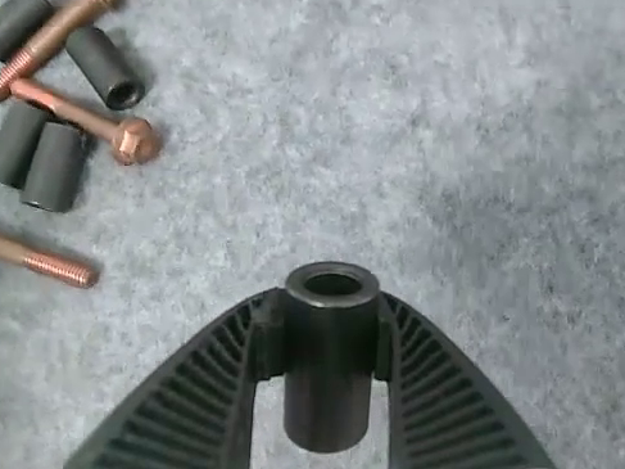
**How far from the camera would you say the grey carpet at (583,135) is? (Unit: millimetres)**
216 mm.

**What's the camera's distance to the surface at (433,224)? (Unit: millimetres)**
222 mm.

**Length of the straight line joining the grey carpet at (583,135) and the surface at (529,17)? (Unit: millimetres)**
55 mm.

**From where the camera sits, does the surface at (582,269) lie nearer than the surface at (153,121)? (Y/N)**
Y.

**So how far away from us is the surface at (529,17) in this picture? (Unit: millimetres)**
230 mm.

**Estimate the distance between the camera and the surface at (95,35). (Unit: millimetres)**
253 mm.

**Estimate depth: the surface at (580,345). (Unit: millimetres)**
202 mm.

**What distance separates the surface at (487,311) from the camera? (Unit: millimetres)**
211 mm.

